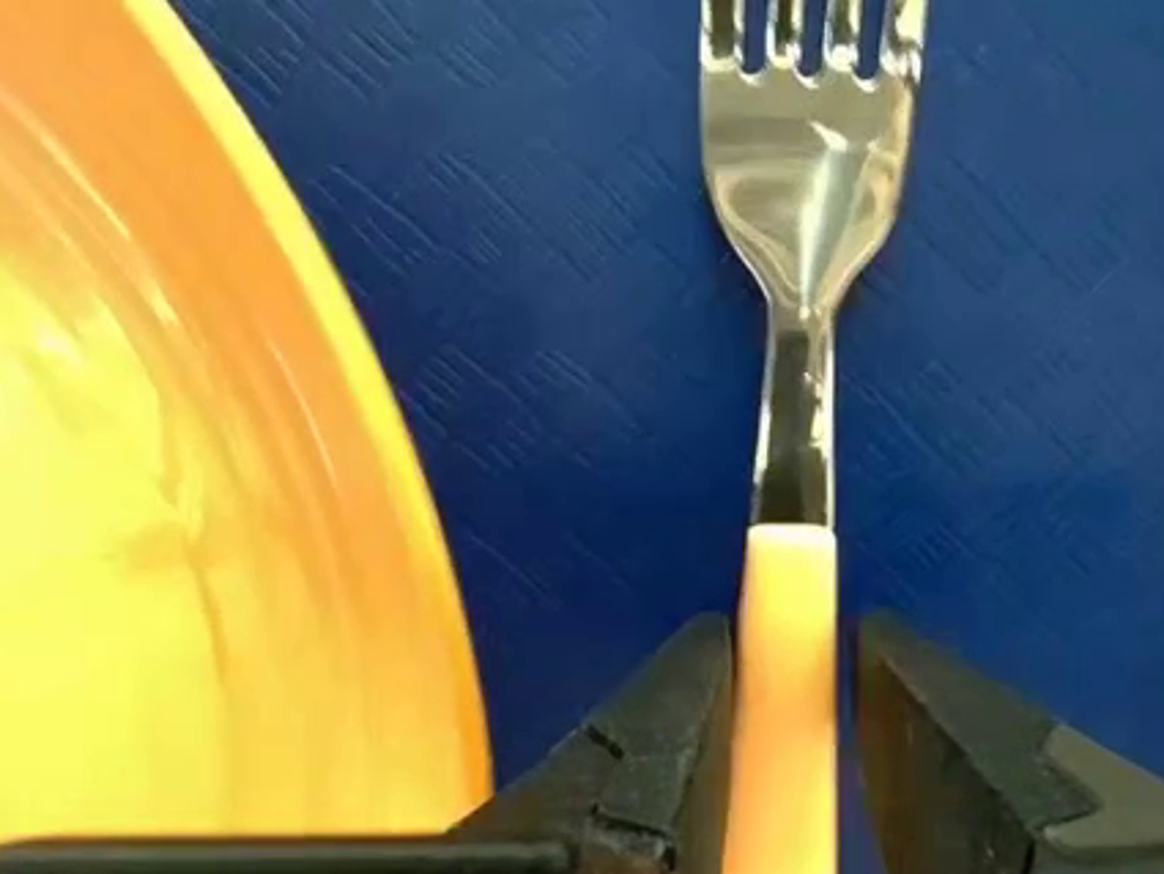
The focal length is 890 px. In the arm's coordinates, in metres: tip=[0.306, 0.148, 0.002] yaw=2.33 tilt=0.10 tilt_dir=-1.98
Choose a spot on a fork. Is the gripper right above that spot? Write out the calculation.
Fork: at (801, 165)
Spot straight below the gripper: (798, 648)
Gap right in the picture ~ -0.001 m
Gap up in the picture ~ 0.056 m
Picture right, in the arm's axes = (cos(yaw), sin(yaw)) = (cos(2.33), sin(2.33)) = (-0.688, 0.725)
Picture up, in the arm's axes = (-sin(yaw), cos(yaw)) = (-0.725, -0.688)
Move = gap right * picture right + gap up * picture up = -0.001 * (-0.688, 0.725) + 0.056 * (-0.725, -0.688) = (-0.040, -0.039) m
Target = tip + move = (0.306, 0.148) + (-0.040, -0.039) = (0.266, 0.109) m
Distance to move = sqrt((-0.040)**2 + (-0.039)**2) = 0.056 m
Lined up (within 0.02 m)? 0.056 >= 0.02, so no
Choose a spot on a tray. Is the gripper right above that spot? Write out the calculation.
Tray: at (1110, 412)
Spot straight below the gripper: (798, 648)
Gap right in the picture ~ 0.040 m
Gap up in the picture ~ 0.027 m
Picture right, in the arm's axes = (cos(yaw), sin(yaw)) = (cos(2.33), sin(2.33)) = (-0.688, 0.725)
Picture up, in the arm's axes = (-sin(yaw), cos(yaw)) = (-0.725, -0.688)
Move = gap right * picture right + gap up * picture up = 0.040 * (-0.688, 0.725) + 0.027 * (-0.725, -0.688) = (-0.047, 0.010) m
Target = tip + move = (0.306, 0.148) + (-0.047, 0.010) = (0.259, 0.158) m
Distance to move = sqrt((-0.047)**2 + 0.010**2) = 0.048 m
Lined up (within 0.02 m)? 0.048 >= 0.02, so no
